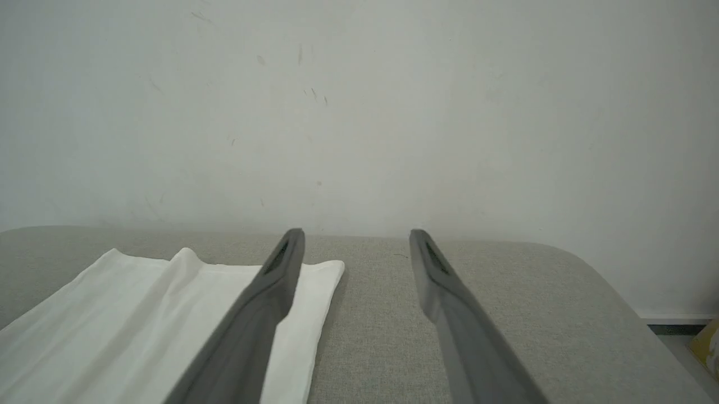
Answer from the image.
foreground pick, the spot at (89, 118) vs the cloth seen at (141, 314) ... cloth seen at (141, 314)
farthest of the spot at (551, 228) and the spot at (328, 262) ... spot at (551, 228)
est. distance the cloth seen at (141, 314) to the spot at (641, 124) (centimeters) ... 76
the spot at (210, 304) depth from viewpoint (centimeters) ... 31
